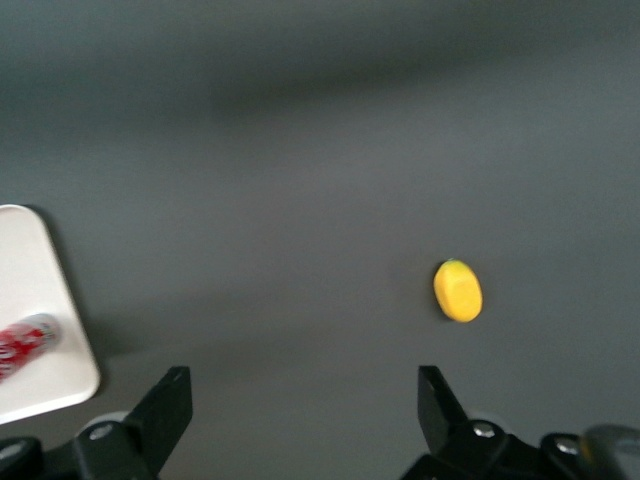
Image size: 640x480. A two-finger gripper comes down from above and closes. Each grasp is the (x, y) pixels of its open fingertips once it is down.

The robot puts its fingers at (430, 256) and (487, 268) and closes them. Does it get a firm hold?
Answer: No

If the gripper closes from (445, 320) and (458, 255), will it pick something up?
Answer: Yes

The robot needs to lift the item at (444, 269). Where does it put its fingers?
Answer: [[439, 315], [469, 263]]

